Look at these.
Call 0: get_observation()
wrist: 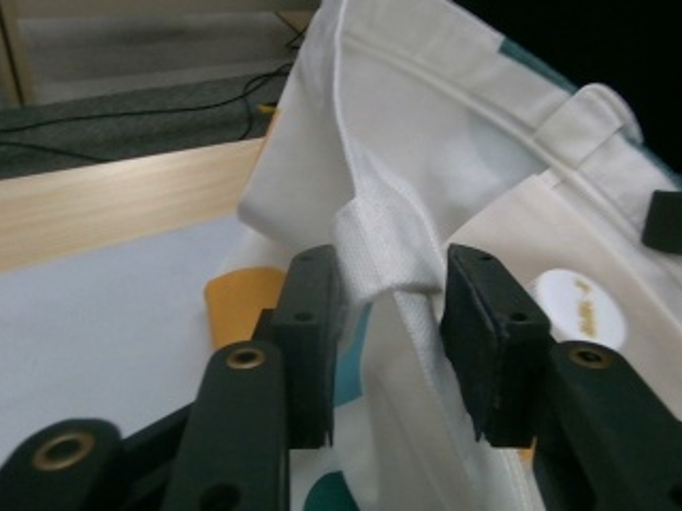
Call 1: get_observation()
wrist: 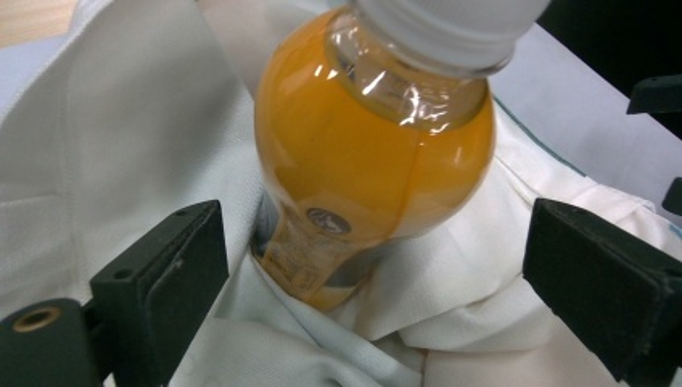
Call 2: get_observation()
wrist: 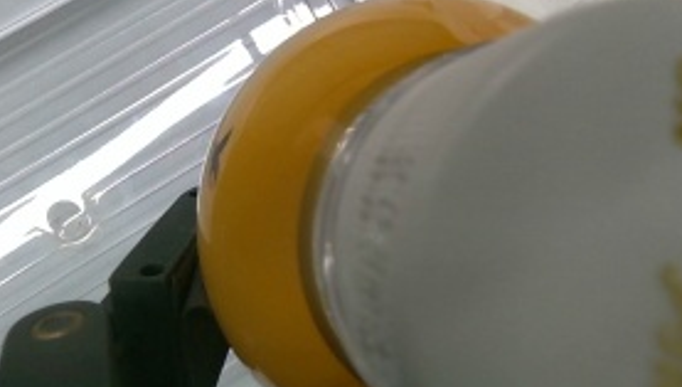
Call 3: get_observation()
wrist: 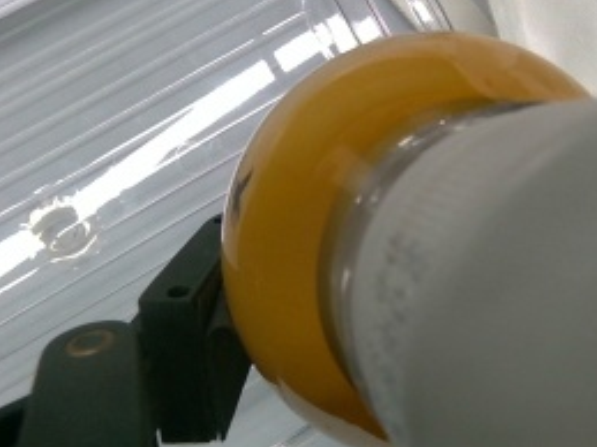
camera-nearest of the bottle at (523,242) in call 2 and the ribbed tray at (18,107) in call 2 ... The bottle
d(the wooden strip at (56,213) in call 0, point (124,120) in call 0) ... 47.9 inches
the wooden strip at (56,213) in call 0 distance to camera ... 12.7 inches
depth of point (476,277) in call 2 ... 1.7 inches
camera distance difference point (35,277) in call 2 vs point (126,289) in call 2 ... 5.3 inches
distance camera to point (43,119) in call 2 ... 8.4 inches
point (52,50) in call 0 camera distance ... 58.6 inches
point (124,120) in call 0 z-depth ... 54.7 inches
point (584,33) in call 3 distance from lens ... 6.1 inches
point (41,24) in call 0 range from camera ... 61.1 inches
